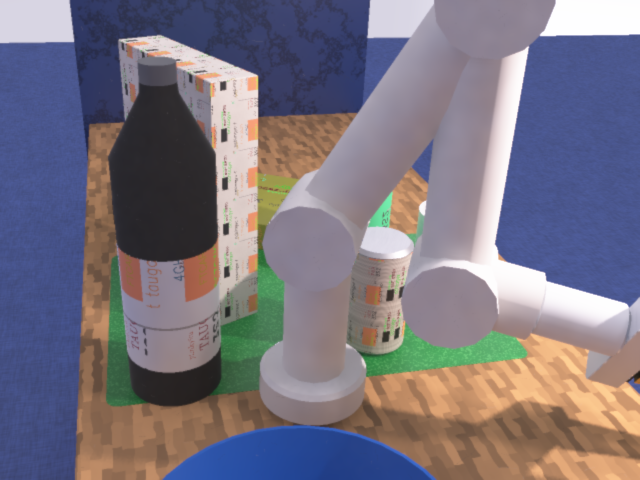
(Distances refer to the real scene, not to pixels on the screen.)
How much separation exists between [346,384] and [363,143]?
9.17 inches

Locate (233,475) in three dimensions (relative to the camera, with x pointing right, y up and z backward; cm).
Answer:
(-6.9, -18.7, -56.3)

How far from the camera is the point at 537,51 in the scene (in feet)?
16.843

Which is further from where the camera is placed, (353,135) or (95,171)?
(95,171)

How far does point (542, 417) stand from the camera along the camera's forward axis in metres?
0.672

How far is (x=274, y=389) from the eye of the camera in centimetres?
64.2

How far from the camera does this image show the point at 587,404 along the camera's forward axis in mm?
691

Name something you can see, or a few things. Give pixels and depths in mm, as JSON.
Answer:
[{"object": "can", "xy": [378, 291], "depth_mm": 705}]

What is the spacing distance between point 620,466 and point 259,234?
1.655 ft

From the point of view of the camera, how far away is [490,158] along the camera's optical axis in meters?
0.521

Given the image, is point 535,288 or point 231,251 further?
point 231,251

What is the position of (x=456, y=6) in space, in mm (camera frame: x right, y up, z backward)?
(89, 152, -463)

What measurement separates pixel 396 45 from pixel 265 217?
4.430m

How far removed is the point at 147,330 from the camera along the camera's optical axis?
2.049 ft

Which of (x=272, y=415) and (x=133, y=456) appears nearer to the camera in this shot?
(x=133, y=456)

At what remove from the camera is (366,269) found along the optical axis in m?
0.698

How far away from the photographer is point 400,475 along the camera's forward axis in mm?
555

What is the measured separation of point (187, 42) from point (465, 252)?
0.938 metres
